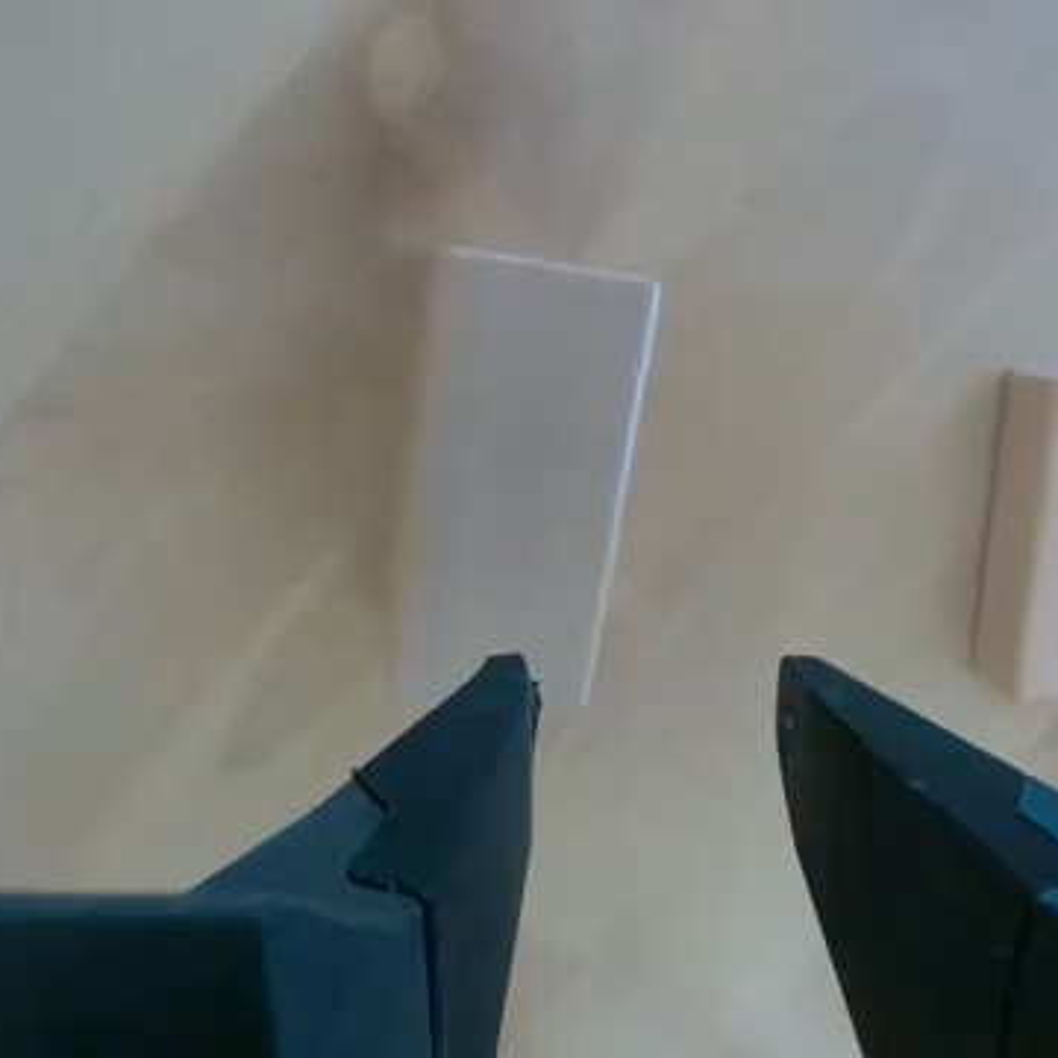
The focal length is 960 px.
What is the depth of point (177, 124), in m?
0.129
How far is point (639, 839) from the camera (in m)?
0.190
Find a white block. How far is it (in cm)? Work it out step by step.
Location: (539, 327)
Endpoints: (413, 471), (620, 503)
Span in the image = √((620 − 413)² + (503 − 471)²) = 209 px
Actual span ≈ 3.6 cm
Distance = focal length × actual span ÷ span in the image = 960 × 3.6 ÷ 209 = 16.5 cm
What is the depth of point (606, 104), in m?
0.143
